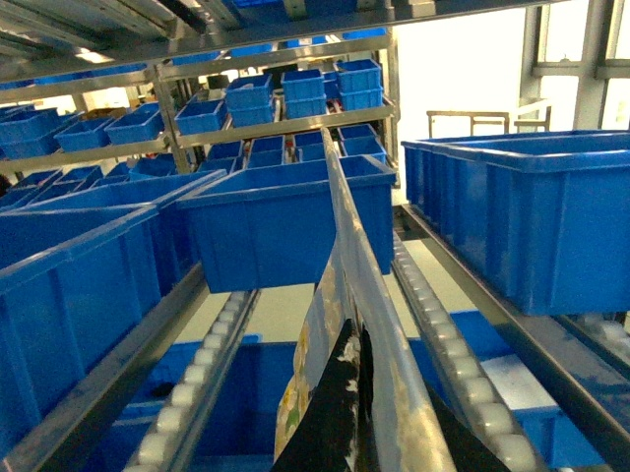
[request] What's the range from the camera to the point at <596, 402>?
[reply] about 0.316 m
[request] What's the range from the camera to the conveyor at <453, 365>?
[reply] about 0.441 m
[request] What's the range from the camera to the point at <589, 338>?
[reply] about 0.402 m
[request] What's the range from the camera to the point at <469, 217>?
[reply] about 0.600 m
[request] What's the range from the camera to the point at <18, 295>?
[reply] about 0.374 m
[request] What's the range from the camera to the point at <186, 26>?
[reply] about 0.865 m
